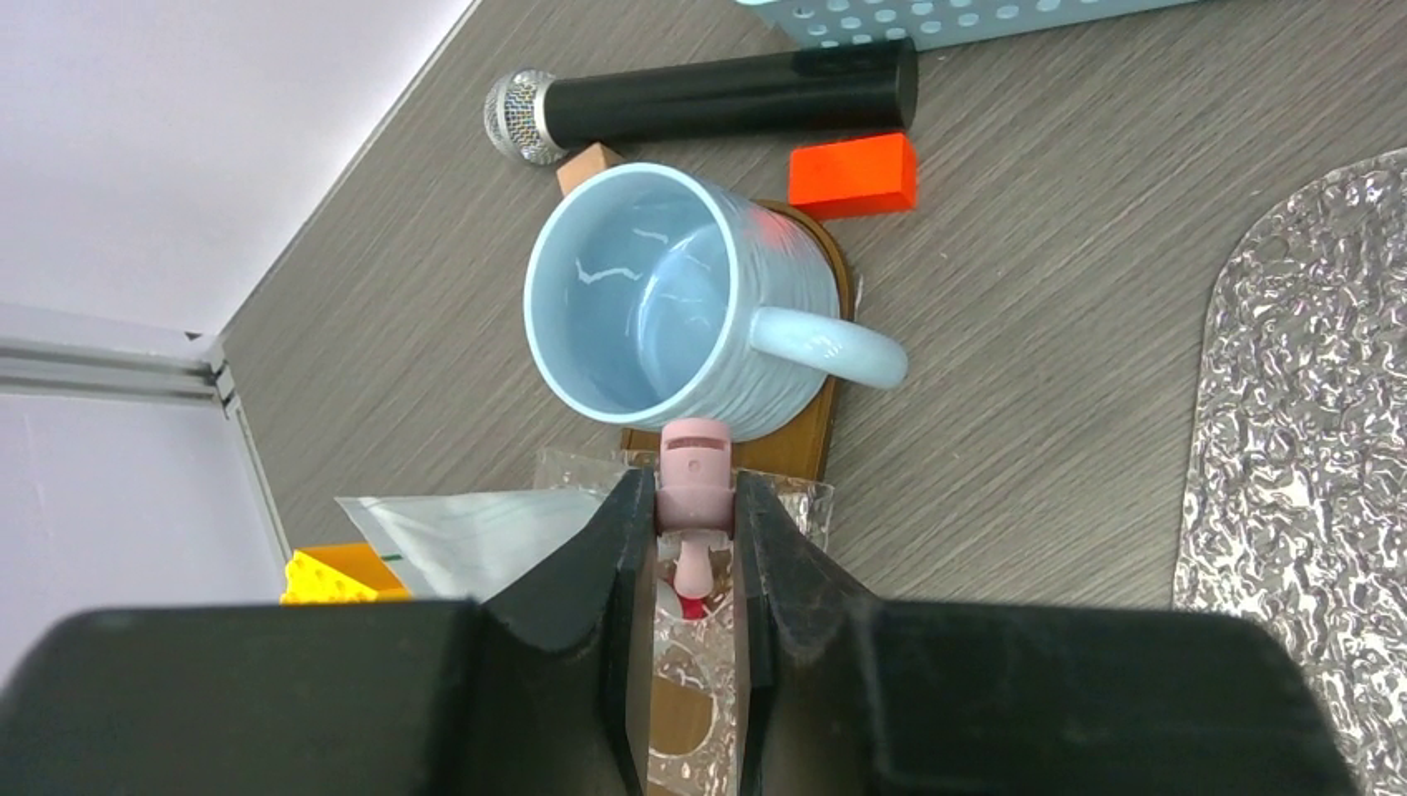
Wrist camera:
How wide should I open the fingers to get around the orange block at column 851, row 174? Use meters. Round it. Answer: 0.03 meters
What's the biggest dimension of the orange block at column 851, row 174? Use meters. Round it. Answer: 0.06 meters
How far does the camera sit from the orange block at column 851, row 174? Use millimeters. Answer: 303 millimeters
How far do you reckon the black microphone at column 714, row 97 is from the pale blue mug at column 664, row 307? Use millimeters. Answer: 100 millimeters
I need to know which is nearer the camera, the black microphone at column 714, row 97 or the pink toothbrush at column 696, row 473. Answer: the pink toothbrush
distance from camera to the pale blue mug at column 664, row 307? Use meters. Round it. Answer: 0.33 meters
